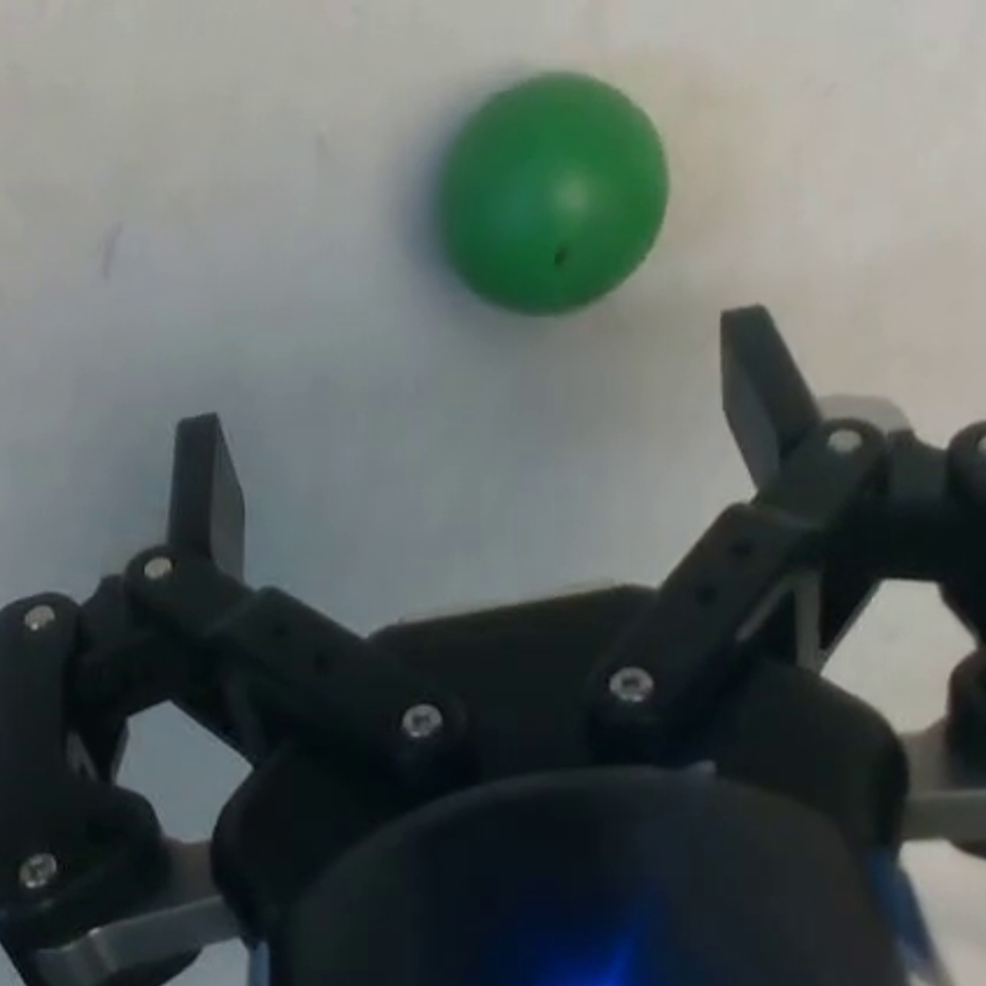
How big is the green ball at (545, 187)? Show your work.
Physical span ~ 4.1 cm
Opposite edges: (473, 115), (630, 272)
Apparent span = sqrt((630 - 473)**2 + (272 - 115)**2) = 222 px
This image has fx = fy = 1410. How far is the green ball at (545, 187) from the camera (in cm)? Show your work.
Depth = focal length * physical span / apparent span = 1410 * 4.1 / 222 = 26.0 cm
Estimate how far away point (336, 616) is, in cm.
37.0
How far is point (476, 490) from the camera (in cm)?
34.2
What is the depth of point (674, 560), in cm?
35.2
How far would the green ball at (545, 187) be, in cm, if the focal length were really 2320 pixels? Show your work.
Depth = focal length * physical span / apparent span = 2320 * 4.1 / 222 = 42.8 cm
